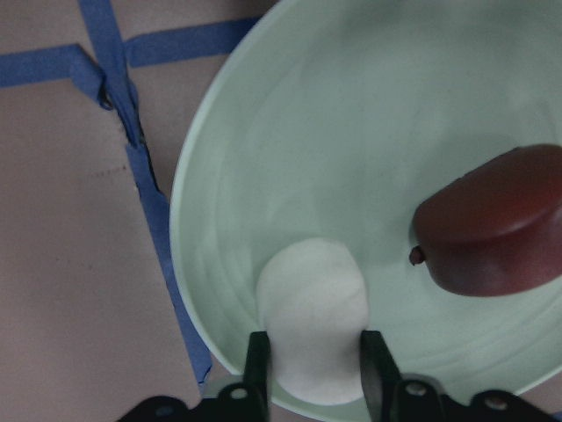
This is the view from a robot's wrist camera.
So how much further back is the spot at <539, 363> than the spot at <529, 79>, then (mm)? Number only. 39
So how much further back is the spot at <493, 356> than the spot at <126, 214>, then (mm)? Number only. 39
